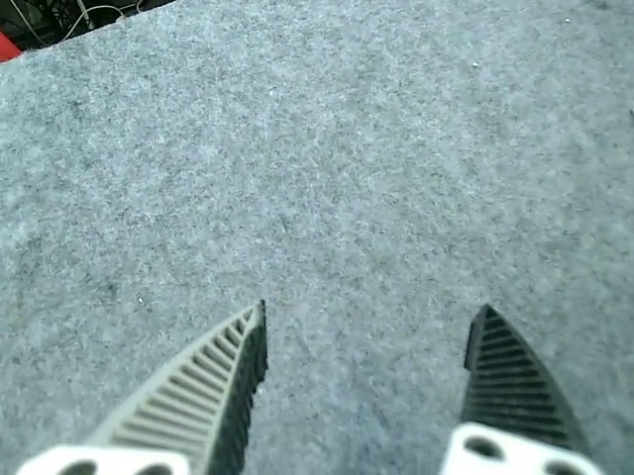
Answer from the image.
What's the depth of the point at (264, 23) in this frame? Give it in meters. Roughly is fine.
0.22
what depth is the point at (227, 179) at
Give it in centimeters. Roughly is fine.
19
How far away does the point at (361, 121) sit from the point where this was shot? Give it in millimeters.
198
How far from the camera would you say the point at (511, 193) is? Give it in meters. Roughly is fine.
0.18
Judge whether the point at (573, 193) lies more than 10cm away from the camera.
Yes
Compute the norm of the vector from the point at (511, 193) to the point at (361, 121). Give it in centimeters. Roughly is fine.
7
